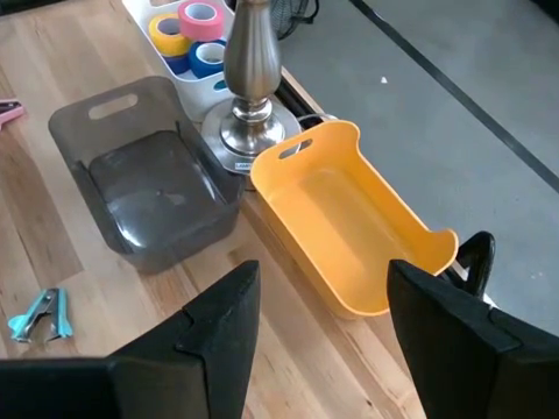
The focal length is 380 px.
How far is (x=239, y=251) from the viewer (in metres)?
0.432

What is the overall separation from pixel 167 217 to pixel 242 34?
0.721ft

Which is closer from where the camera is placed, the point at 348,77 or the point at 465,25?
the point at 348,77

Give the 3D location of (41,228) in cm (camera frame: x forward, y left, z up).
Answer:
(42.7, 26.5, -2.1)

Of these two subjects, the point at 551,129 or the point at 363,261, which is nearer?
the point at 363,261

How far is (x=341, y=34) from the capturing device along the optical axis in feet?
6.537

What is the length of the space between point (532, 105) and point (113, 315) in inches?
85.67

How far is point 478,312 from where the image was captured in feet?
0.230

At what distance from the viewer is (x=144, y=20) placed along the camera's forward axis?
0.518m

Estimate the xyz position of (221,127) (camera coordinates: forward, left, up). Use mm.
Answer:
(466, 70, 101)

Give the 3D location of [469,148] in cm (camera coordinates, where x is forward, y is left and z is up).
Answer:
(168.4, -87.2, 28.0)

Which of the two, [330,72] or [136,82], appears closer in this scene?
[136,82]

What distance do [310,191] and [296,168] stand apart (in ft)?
0.117

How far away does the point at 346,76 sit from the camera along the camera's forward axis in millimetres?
1839

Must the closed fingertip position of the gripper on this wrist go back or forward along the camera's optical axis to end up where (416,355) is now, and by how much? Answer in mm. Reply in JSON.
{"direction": "back", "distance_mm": 23}

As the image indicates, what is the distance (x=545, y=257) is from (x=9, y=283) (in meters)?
1.698

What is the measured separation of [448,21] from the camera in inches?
84.51

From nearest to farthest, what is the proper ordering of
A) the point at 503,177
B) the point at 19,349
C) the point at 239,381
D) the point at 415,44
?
the point at 239,381
the point at 19,349
the point at 503,177
the point at 415,44

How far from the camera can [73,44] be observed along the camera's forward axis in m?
0.572

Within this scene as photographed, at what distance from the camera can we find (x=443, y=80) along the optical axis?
6.202 ft

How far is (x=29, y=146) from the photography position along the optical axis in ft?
1.571

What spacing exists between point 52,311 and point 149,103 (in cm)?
25.3

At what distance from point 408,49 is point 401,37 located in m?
0.091

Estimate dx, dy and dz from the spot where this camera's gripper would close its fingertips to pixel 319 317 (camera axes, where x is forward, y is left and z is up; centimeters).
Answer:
(29.4, -2.9, -9.7)

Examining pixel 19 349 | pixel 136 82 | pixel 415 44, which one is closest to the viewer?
pixel 19 349

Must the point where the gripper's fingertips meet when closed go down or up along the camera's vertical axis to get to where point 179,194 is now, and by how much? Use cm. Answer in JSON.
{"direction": "up", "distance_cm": 3.6}

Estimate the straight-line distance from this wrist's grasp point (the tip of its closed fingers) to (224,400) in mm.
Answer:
49
